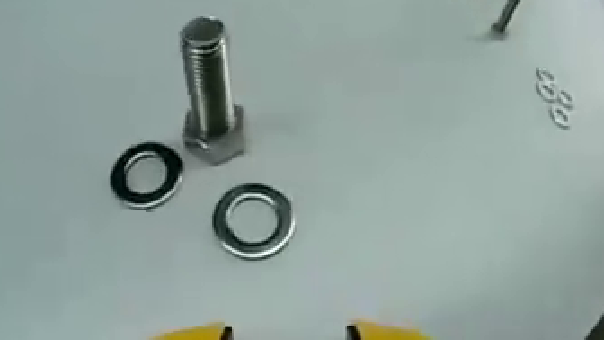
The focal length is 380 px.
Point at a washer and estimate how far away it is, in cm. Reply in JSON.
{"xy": [254, 250], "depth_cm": 16.5}
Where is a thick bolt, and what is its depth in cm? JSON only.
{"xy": [214, 121], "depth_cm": 17.3}
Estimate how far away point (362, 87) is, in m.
0.224
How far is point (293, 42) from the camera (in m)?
0.243
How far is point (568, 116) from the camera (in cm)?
22.5
